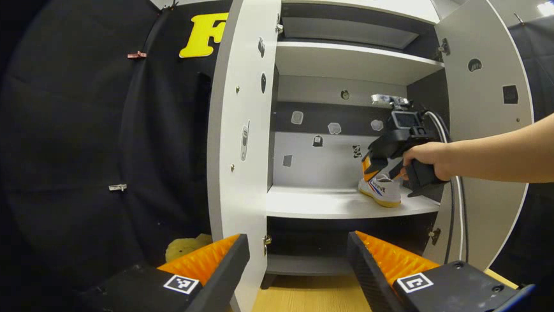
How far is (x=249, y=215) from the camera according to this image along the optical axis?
31.6 centimetres

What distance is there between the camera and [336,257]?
1.650 ft

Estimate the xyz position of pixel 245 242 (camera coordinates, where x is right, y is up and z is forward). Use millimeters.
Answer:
(-27, -80, 151)

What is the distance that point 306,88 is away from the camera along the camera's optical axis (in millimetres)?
704

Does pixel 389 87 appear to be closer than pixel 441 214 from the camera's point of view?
No

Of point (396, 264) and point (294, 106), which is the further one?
point (294, 106)

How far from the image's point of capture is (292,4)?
422 millimetres

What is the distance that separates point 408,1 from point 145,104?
1.18m

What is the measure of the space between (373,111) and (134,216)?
1.25m

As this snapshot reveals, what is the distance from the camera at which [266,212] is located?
0.45 meters

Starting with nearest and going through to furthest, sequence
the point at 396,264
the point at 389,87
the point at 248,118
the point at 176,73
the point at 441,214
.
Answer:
the point at 396,264, the point at 248,118, the point at 441,214, the point at 389,87, the point at 176,73

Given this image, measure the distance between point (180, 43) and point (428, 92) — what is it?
1104mm

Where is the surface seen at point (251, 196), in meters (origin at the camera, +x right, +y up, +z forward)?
(-0.042, -0.074, 0.325)

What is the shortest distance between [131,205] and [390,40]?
1.44 meters

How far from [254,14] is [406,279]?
35.3 centimetres

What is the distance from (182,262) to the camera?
102 millimetres

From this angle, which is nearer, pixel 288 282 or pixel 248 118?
pixel 248 118

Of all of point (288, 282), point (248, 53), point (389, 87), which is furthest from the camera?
point (389, 87)

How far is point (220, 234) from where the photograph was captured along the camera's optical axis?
0.683 ft

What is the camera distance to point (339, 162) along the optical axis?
71.2cm

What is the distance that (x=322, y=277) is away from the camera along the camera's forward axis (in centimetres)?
55.5

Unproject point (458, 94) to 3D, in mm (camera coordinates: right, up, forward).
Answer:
(447, 164, 331)

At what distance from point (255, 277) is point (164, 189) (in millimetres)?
727
